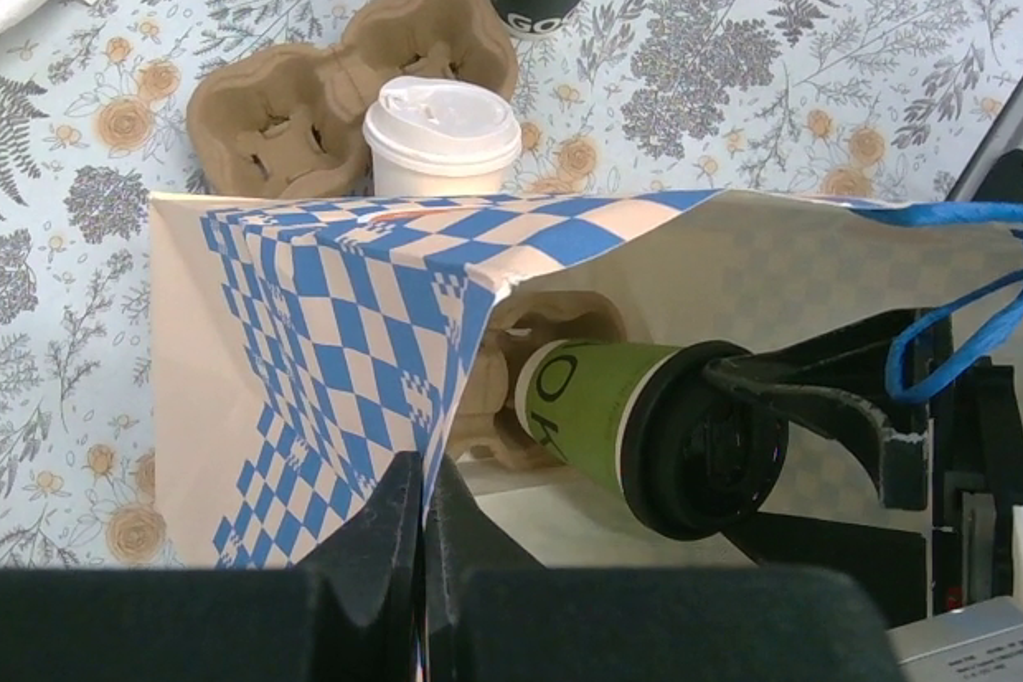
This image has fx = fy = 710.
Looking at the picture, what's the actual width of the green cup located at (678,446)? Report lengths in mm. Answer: Roughly 78 millimeters
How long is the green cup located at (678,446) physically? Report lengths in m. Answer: Roughly 0.116 meters
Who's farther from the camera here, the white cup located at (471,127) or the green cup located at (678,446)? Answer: The white cup
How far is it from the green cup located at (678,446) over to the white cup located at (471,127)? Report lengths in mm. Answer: Roughly 211 millimeters
